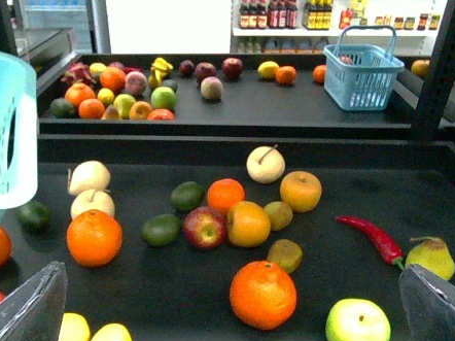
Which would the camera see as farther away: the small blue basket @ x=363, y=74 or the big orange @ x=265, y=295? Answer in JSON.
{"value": "small blue basket"}

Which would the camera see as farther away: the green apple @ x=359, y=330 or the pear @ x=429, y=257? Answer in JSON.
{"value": "pear"}

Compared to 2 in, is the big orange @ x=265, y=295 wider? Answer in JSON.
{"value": true}

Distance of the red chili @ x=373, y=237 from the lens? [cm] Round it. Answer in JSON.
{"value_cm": 78}

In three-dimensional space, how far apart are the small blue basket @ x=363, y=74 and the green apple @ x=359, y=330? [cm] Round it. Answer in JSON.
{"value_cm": 115}

